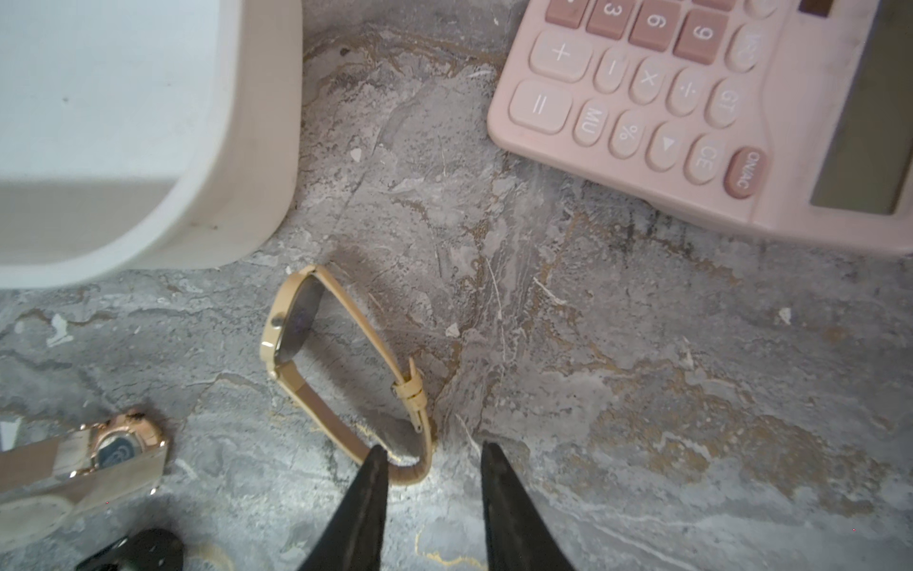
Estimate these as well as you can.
Query: How far to the side of the end effector does the pink calculator lie?
Result: It comes to 11.1 centimetres to the right.
Query: Question for the scene: gripper goes 9 centimetres ahead in its facing direction — is the pink calculator still beyond it?
Result: No
